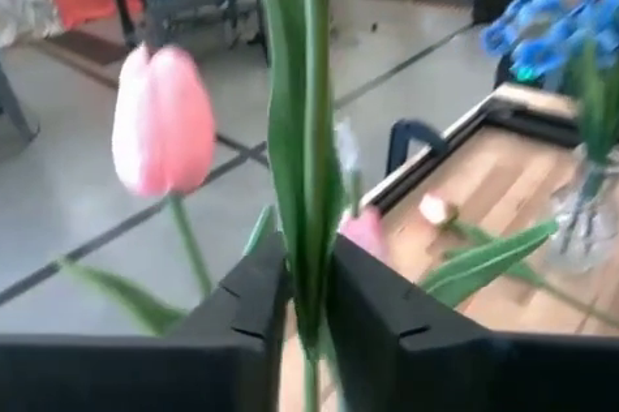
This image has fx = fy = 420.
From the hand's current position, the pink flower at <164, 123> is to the left.
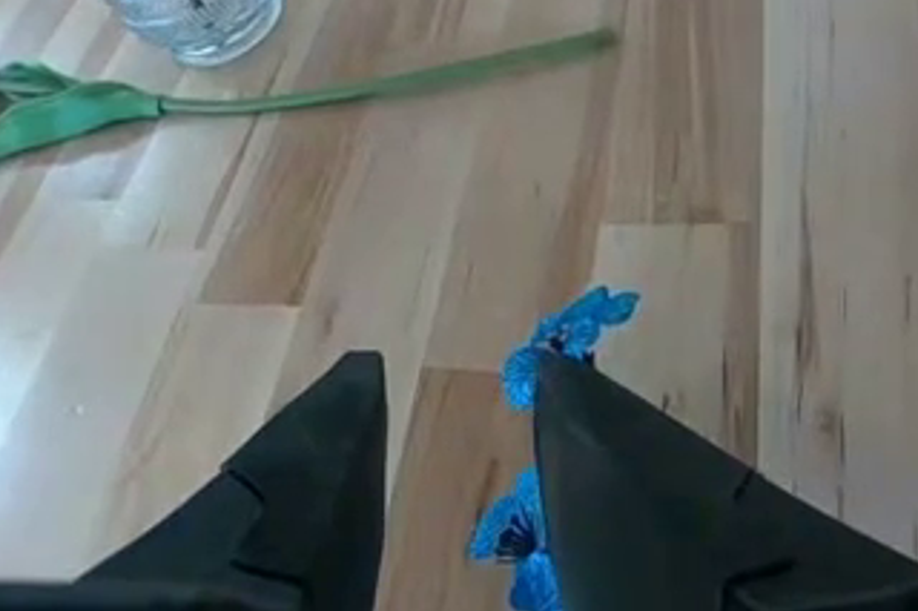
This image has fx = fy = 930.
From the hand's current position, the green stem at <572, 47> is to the right.
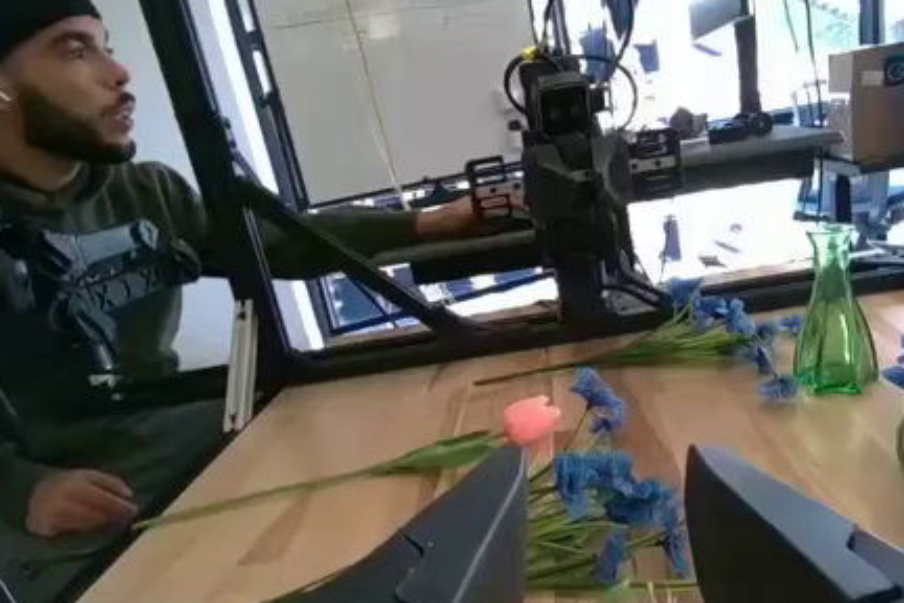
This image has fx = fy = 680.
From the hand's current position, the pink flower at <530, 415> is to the left.
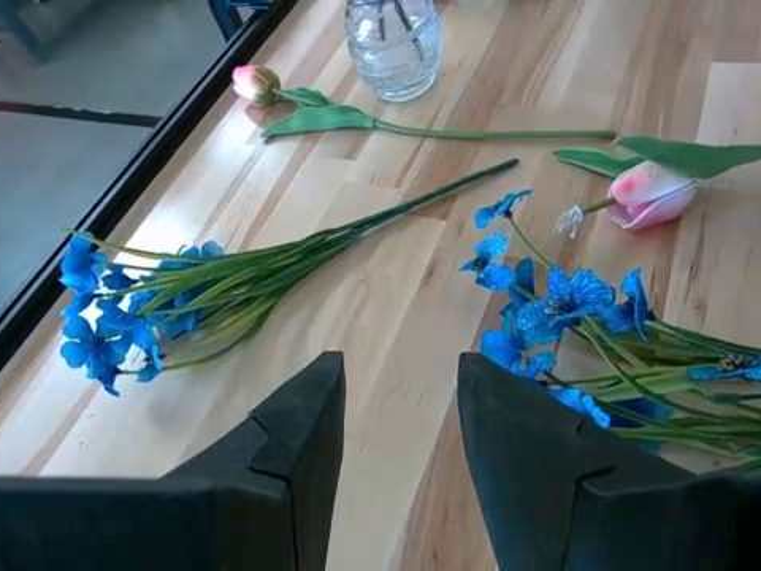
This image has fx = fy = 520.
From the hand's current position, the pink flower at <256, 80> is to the left.
